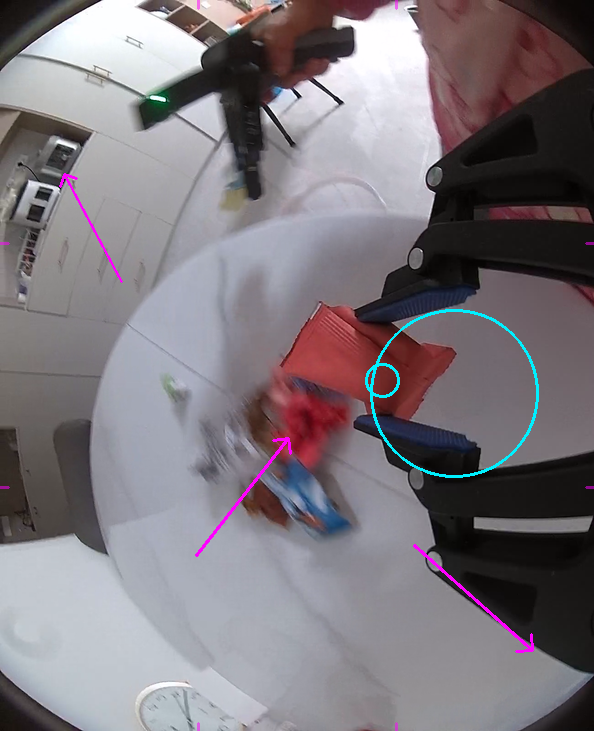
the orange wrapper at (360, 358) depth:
10.8 cm
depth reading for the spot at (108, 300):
150.0 cm
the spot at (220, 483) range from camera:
32.6 cm
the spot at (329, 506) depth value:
23.2 cm
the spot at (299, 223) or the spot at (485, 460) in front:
the spot at (485, 460)
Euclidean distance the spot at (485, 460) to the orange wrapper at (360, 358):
16.3 cm
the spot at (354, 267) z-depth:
25.2 cm
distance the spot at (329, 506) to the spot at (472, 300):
21.7 cm
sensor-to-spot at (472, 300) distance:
19.3 cm
